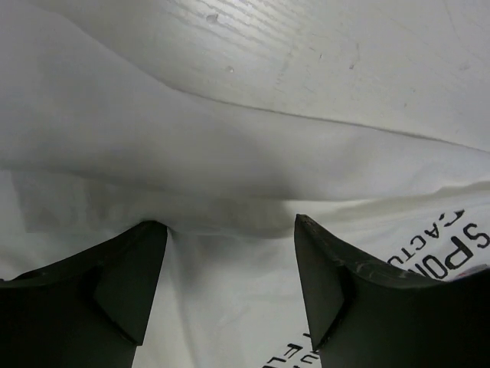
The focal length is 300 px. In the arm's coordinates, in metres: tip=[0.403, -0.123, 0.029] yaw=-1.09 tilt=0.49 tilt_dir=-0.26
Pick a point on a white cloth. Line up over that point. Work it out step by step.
White cloth: pixel (108, 149)
Spot straight below the gripper: (229, 212)
Offset right in the image: about -0.050 m
Offset up in the image: about 0.041 m
Image right, in the arm's axes = (cos(yaw), sin(yaw)) = (cos(-1.09), sin(-1.09)) = (0.462, -0.887)
Image up, in the arm's axes = (-sin(yaw), cos(yaw)) = (0.887, 0.462)
Move = offset right * image right + offset up * image up = -0.050 * (0.462, -0.887) + 0.041 * (0.887, 0.462) = (0.013, 0.063) m
New position = tip + move = (0.403, -0.123) + (0.013, 0.063) = (0.416, -0.060) m
Distance to move = sqrt(0.013^2 + 0.063^2) = 0.064 m
Lined up to begin with (within 0.02 m)? 0.064 >= 0.02, so no
